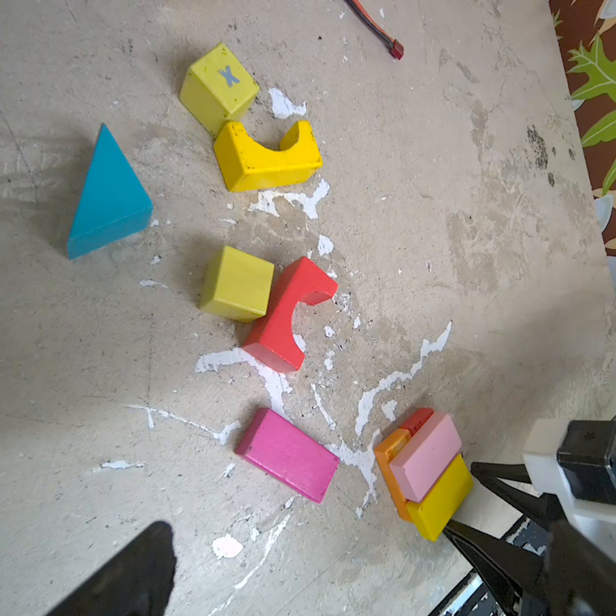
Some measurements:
Question: After a horizontal flip of the image, would the orange block located at (x=386, y=450) sit on the left side of the magenta brick located at (x=278, y=447)?
Answer: Yes

Question: If the gripper and the plain yellow cube located at (x=237, y=288) were listed in the camera's left-to-right order, would the plain yellow cube located at (x=237, y=288) come first?
Answer: Yes

Question: Knock the orange block located at (x=386, y=450) into the plain yellow cube located at (x=237, y=288): which way does the plain yellow cube located at (x=237, y=288) go on camera, left or right?
Answer: Left

Question: Taking the top-left corner as the origin, which would have the maximum y pixel coordinate, the plain yellow cube located at (x=237, y=288) or the orange block located at (x=386, y=450)?
Answer: The orange block

Question: If the magenta brick located at (x=278, y=447) were moved farther out on its current side of the gripper, which way would it go in the image, left or right?
Answer: Left

